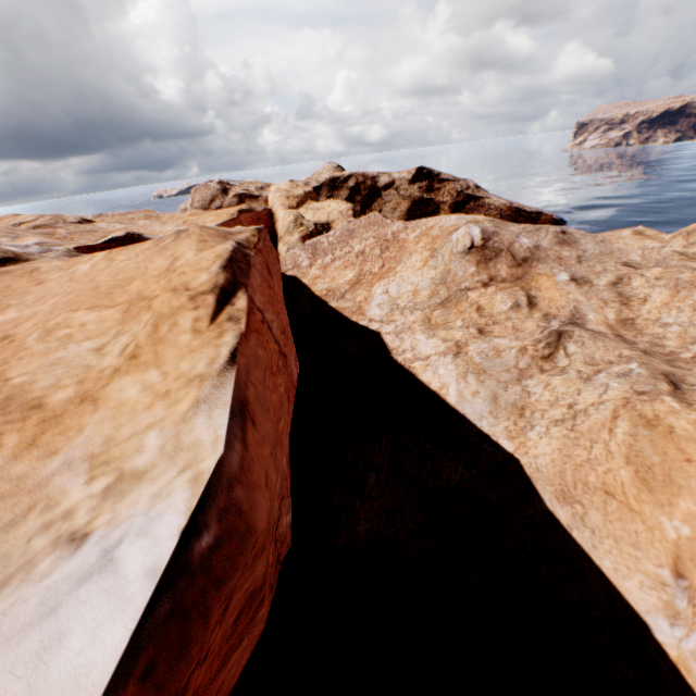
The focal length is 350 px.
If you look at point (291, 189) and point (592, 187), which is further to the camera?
point (592, 187)

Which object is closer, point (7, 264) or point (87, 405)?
point (87, 405)

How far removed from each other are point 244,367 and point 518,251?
60.4ft

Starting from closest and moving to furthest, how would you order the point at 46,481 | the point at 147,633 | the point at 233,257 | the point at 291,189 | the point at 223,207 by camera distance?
the point at 147,633
the point at 46,481
the point at 233,257
the point at 291,189
the point at 223,207

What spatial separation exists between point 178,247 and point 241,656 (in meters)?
6.96

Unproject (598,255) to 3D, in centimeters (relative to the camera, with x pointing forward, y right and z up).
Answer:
(1880, 1354, 502)

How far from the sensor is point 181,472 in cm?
319

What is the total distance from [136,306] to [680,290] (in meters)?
19.8

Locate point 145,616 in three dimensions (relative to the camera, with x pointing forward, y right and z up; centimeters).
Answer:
(228, -133, -176)

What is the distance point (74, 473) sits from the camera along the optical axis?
3.48 metres

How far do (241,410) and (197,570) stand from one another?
5.20ft

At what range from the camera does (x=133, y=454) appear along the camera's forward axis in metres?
3.52

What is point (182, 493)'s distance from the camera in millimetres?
2951

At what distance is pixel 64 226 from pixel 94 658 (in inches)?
1678

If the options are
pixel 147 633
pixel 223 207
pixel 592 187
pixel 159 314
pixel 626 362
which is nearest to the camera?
pixel 147 633

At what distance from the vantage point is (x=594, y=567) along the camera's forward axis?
9172 mm

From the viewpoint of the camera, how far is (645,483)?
9.46 meters

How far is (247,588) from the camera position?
364 cm

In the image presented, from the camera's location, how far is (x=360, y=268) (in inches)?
927

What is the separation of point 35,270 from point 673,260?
24.3 metres

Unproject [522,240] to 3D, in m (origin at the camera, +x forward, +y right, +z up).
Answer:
(19.16, 9.61, 5.90)

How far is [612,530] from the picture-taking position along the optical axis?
9.29 metres

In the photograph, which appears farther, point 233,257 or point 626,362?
point 626,362
